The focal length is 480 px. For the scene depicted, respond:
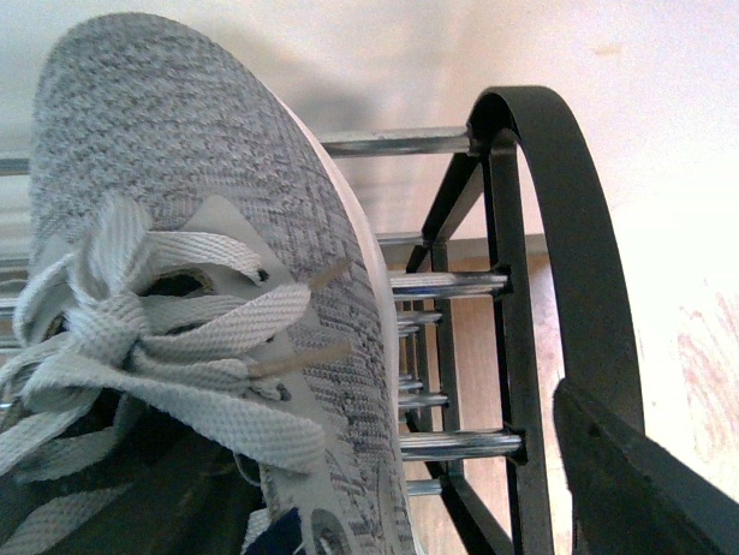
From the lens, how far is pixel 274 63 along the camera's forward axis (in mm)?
208

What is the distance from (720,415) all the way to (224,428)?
731 millimetres

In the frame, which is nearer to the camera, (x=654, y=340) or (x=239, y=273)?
(x=239, y=273)

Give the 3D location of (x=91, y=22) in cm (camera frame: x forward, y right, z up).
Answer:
(12.4, -7.2, 6.6)

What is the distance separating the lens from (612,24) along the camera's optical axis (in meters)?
0.205

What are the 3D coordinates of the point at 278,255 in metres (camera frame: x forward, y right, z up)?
(0.105, -0.020, 0.005)

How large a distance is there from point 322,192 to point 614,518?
0.093 meters

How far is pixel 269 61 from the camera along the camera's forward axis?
20.7 cm

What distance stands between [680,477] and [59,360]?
96 millimetres

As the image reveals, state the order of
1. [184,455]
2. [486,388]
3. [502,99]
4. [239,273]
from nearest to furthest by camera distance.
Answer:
1. [184,455]
2. [239,273]
3. [502,99]
4. [486,388]

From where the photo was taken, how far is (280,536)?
71mm

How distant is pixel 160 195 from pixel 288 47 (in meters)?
0.123

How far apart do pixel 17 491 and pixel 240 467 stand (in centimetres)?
3.9

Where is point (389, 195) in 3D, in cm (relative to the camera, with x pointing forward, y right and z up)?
(38.0, 1.6, 6.5)

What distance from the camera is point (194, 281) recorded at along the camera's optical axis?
9.2 cm

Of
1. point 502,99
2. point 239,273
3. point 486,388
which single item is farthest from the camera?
point 486,388

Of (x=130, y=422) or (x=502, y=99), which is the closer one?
(x=130, y=422)

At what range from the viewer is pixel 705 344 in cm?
62.2

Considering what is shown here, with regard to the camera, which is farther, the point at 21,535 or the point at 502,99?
the point at 502,99

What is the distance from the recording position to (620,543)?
77 mm

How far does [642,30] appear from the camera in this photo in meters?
0.211

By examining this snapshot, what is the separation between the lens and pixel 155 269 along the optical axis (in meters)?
0.086
